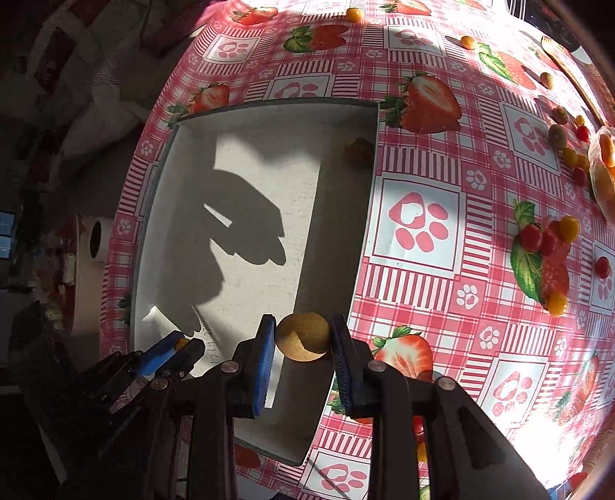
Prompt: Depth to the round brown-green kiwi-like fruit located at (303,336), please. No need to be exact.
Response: 11 cm.

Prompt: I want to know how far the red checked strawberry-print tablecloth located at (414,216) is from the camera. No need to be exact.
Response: 16 cm.

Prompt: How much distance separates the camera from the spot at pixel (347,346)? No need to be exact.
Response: 9 cm.

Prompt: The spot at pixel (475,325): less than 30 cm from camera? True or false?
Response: True.

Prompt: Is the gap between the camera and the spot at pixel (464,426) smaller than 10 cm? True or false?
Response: True.

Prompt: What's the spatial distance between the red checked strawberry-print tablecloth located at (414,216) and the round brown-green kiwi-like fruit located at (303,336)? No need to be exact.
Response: 12 cm.

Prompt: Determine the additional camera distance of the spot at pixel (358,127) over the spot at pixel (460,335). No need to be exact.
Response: 3 cm.

